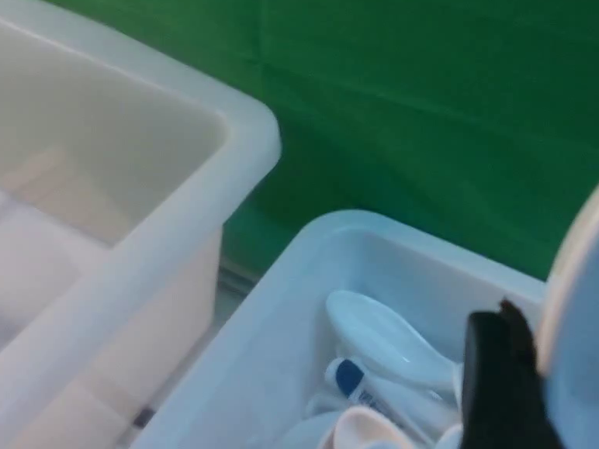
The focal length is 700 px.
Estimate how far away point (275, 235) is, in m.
0.416
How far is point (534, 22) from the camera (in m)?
0.267
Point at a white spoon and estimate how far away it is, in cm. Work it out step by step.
Pixel: (377, 333)
Edge pixels: (329, 295), (445, 392)
Size in pixels = √((445 - 329)² + (392 - 295)²) = 151 px
Physical size ≈ 7.1 cm
Distance = focal length · physical size / size in pixels = 700 · 7.1 / 151 = 32.9 cm
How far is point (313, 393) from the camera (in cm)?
34.2
